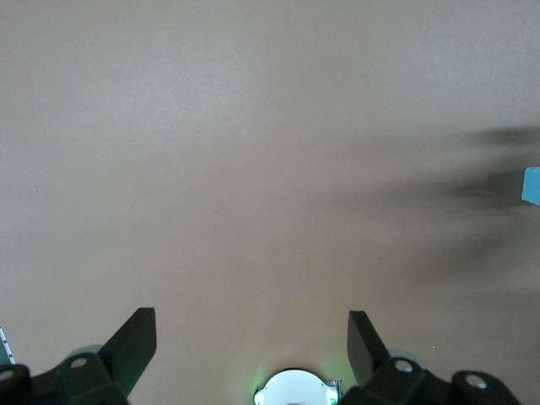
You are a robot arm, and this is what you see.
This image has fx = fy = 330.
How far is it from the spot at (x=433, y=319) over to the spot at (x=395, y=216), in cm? 24.1
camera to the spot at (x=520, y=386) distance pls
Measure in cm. 69.9
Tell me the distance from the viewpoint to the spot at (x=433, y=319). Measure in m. 0.666
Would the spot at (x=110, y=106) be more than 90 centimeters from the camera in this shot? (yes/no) No
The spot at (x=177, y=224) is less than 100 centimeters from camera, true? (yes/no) Yes
